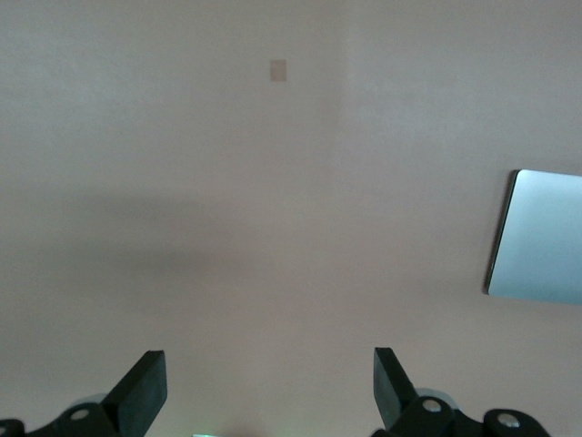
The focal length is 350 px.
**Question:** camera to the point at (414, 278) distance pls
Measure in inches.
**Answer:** 23

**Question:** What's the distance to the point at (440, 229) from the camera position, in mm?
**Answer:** 566

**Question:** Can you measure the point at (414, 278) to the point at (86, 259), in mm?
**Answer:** 536

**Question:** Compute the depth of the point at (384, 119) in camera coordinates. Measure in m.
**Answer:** 0.53

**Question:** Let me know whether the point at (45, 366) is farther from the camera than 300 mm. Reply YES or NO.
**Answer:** YES

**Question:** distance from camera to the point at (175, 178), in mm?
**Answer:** 542

